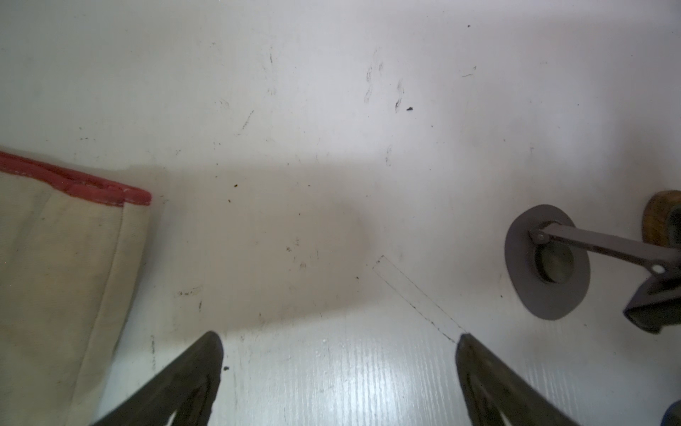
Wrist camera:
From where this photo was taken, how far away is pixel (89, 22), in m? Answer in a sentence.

Pixel (89, 22) appears at a camera distance of 0.14 m.

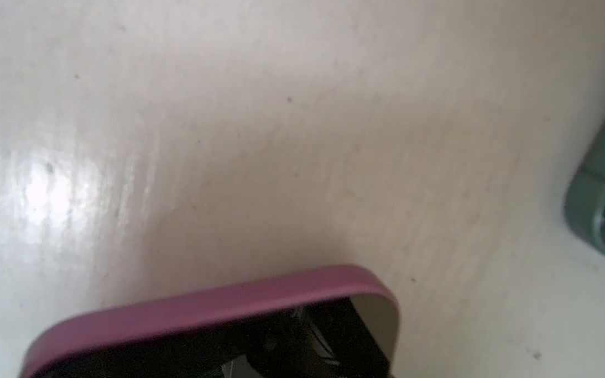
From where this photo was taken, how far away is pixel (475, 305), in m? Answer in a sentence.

Pixel (475, 305) appears at a camera distance of 0.10 m.

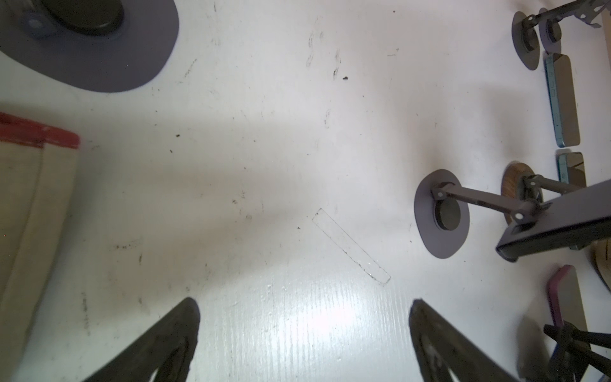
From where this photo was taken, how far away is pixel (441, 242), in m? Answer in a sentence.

Pixel (441, 242) appears at a camera distance of 0.22 m.

